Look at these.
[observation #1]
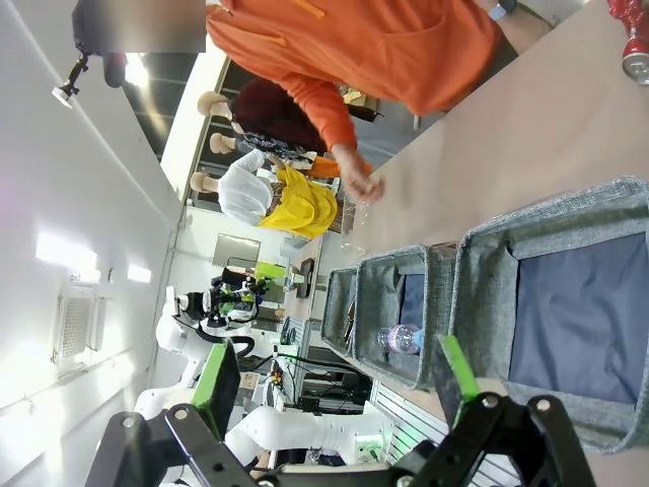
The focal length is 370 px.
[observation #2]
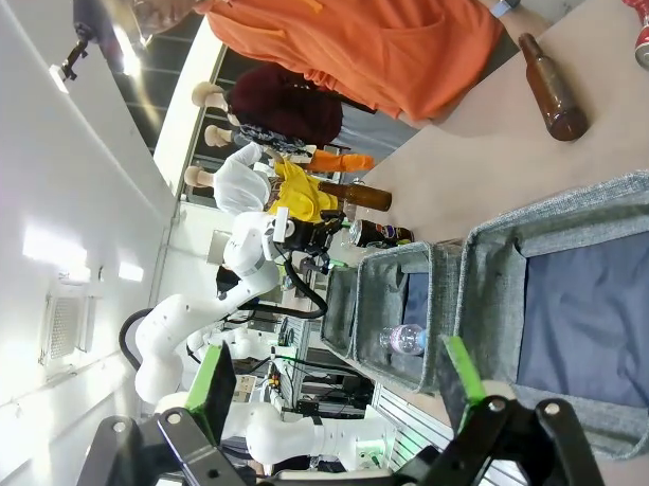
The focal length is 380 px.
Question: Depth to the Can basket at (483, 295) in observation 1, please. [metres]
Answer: About 0.47 m

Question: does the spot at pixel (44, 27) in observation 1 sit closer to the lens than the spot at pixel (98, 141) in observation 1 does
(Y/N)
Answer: Y

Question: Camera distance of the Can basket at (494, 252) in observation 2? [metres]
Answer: About 0.46 m

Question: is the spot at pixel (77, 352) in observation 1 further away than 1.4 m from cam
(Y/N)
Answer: Y

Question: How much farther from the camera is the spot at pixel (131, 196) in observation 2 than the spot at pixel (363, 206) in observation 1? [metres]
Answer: 2.60 m

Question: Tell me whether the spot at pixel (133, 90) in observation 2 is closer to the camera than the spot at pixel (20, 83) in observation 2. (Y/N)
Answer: N

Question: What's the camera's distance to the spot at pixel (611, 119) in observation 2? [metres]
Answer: About 0.33 m

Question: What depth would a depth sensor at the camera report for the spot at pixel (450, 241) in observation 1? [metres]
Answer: About 0.64 m

